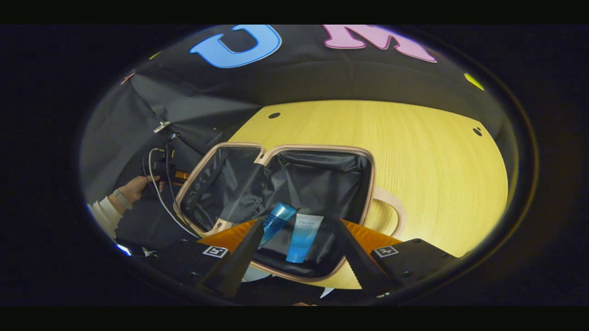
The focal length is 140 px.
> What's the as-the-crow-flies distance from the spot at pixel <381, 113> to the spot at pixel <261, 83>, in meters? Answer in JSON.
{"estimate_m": 0.513}
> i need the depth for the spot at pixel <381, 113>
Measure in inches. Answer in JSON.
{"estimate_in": 14.2}
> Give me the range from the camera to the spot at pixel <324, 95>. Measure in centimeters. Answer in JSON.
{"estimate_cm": 49.0}
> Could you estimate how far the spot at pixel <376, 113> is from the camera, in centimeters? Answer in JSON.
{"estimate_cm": 37.0}
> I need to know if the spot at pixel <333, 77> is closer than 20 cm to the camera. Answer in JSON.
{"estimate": false}
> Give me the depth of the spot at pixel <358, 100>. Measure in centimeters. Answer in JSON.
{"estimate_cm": 44.5}
